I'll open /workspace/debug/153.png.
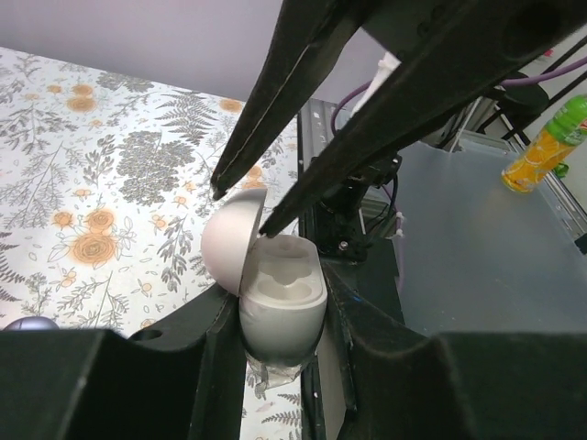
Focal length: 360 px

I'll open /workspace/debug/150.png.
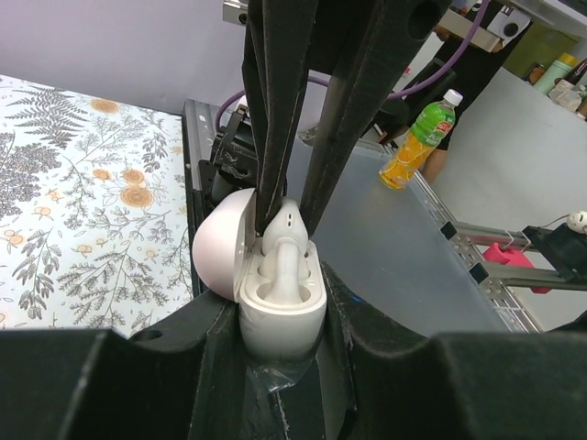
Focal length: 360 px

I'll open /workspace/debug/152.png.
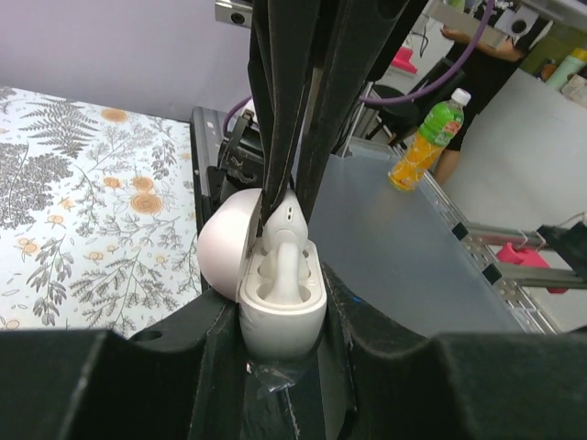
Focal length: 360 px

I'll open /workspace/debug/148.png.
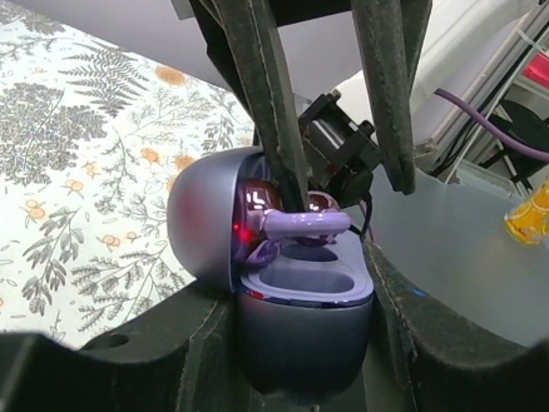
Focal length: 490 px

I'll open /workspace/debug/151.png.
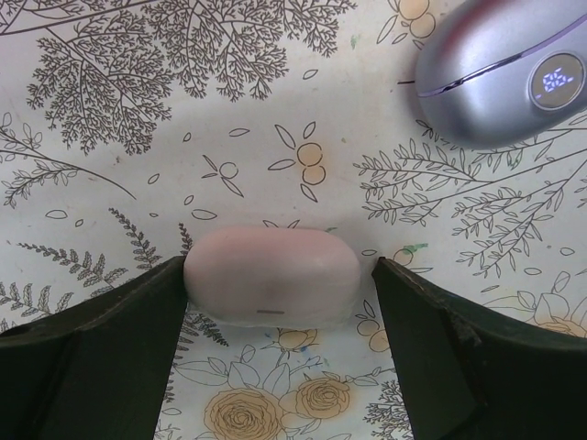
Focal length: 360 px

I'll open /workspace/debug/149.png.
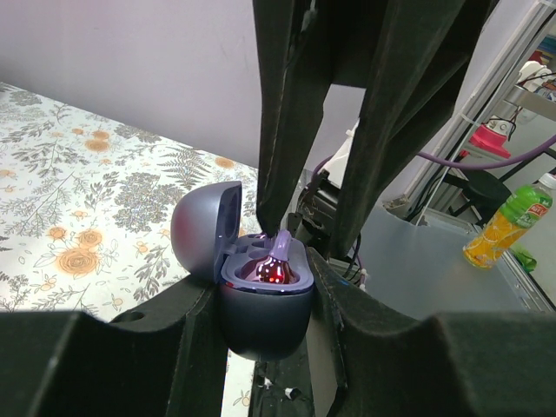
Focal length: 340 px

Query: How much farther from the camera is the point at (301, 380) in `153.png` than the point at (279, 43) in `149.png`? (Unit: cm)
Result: 25.9 cm
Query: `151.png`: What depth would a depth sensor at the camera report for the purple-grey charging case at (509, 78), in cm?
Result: 10.2 cm
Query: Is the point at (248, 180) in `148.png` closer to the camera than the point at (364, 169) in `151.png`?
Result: Yes
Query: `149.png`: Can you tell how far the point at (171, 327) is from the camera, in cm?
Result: 6.2 cm
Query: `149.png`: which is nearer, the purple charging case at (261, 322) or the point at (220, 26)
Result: The purple charging case at (261, 322)
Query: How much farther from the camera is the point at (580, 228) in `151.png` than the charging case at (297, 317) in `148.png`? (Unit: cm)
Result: 5.8 cm
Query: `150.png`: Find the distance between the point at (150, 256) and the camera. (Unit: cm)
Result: 41.0 cm
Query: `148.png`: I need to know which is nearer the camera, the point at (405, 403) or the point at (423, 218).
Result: The point at (405, 403)
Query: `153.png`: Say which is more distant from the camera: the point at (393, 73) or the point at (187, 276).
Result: The point at (187, 276)
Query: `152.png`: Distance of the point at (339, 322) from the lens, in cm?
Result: 8.5 cm
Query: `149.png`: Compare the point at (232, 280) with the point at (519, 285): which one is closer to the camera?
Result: The point at (232, 280)
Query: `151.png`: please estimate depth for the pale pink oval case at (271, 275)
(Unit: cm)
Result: 12.8 cm
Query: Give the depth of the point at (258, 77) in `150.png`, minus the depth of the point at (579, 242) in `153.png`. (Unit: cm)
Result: -48.2 cm
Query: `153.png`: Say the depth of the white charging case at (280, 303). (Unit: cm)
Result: 9.2 cm
